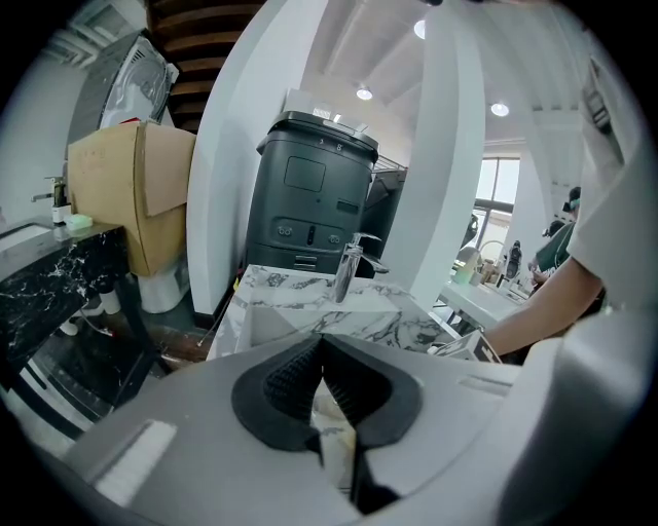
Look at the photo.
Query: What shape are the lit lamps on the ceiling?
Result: Round.
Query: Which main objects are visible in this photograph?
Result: Faucets, a cardboard box, marbled countertops, and a dark grey appliance.
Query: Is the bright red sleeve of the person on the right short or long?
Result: The sleeve is white, not red, and short.
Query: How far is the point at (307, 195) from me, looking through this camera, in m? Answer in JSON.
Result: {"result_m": 0.62}
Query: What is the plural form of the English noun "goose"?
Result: The plural form of "goose" is "geese".
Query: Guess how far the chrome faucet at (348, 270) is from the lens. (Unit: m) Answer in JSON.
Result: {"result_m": 0.34}
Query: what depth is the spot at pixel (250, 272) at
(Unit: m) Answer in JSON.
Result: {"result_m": 0.33}
